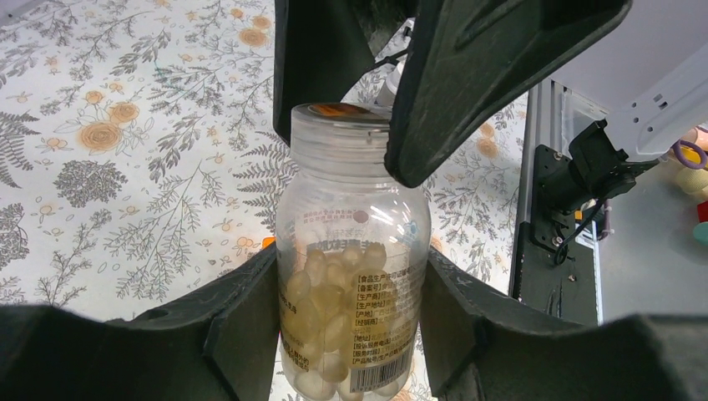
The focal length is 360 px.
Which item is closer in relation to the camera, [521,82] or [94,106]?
[521,82]

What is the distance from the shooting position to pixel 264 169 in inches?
17.35

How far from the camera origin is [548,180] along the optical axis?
1.812ft

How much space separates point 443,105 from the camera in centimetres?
8.6

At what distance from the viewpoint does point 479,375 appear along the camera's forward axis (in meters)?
0.072

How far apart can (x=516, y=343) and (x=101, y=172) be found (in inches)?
17.46

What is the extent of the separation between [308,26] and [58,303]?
1.138 feet

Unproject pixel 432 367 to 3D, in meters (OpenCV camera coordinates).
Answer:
(0.024, 0.051, 0.113)

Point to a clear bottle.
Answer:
(356,216)

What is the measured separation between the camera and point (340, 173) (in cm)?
9.8

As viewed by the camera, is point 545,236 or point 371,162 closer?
point 371,162

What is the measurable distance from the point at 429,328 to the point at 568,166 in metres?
0.493

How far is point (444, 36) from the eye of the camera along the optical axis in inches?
3.06

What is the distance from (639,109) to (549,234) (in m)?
0.194

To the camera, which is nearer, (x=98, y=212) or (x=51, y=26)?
(x=98, y=212)

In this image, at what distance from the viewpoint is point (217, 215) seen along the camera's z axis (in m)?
0.395

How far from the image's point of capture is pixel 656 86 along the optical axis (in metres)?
0.394

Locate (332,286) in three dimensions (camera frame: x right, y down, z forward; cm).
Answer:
(-0.7, 2.4, 10.3)
